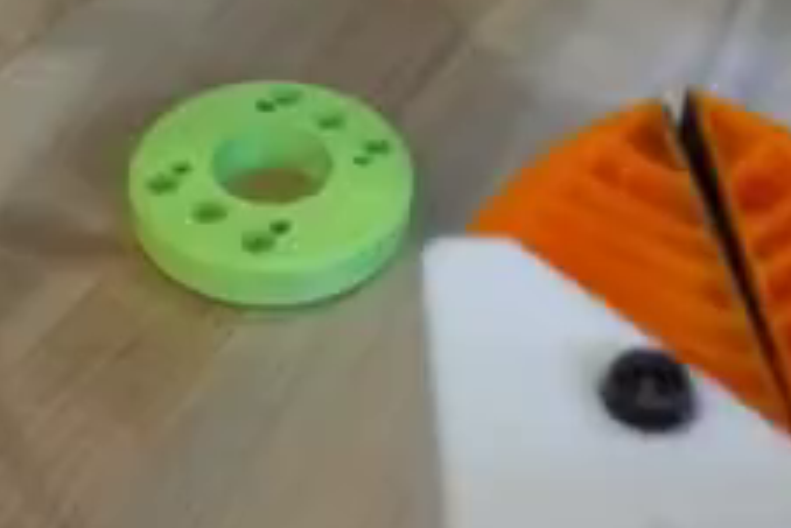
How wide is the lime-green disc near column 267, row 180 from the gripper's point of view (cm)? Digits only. 8.5
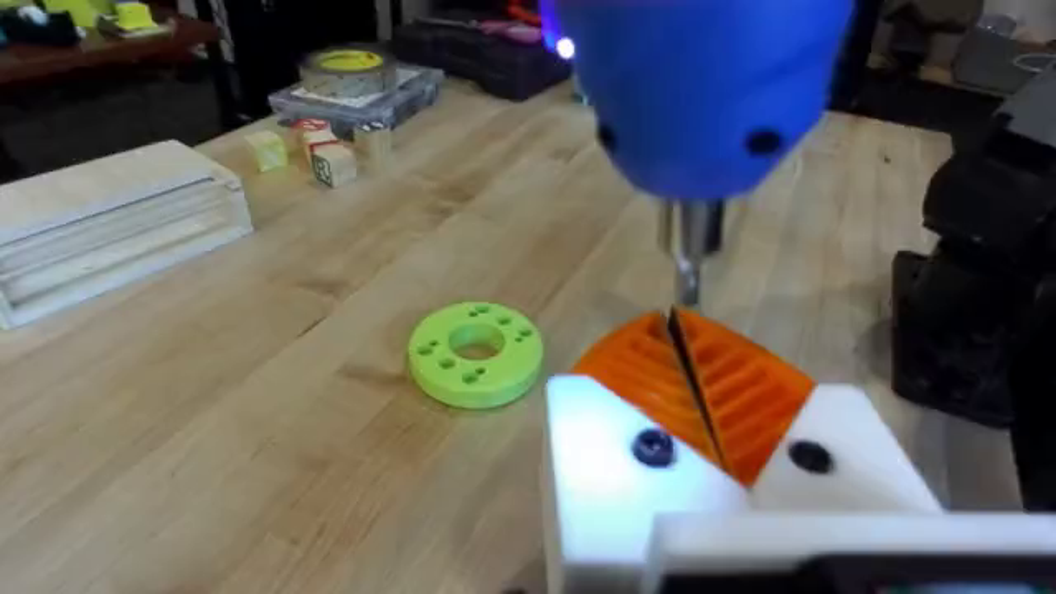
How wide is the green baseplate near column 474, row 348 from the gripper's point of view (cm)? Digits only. 8.6
